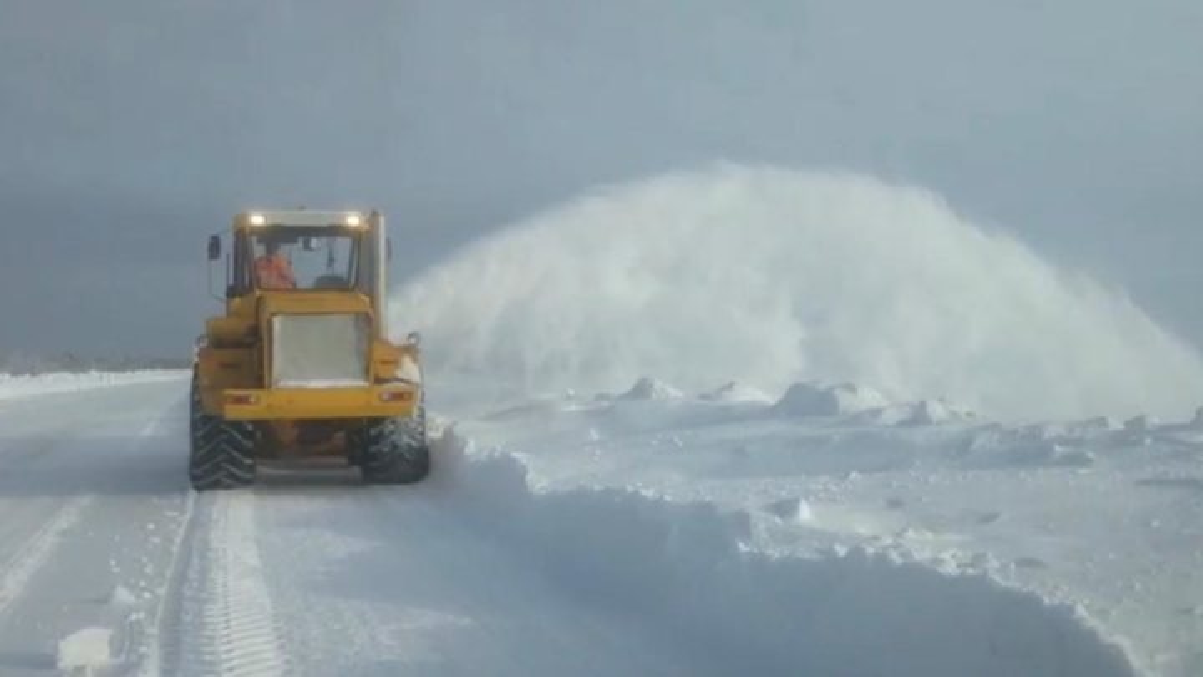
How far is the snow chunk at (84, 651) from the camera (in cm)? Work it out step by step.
Endpoints: (57, 651), (111, 651)
Actual size ≈ 26.9 cm
Apparent size = 111 - 57 = 54 px
Focal length ≈ 1630 px
Distance = focal length * actual size / apparent size = 1630 * 26.9 / 54 = 812.0 cm
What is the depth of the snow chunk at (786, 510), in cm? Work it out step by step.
Endpoints: (767, 510), (811, 510)
Actual size ≈ 28.0 cm
Apparent size = 811 - 767 = 44 px
Distance = focal length * actual size / apparent size = 1630 * 28.0 / 44 = 1037.3 cm
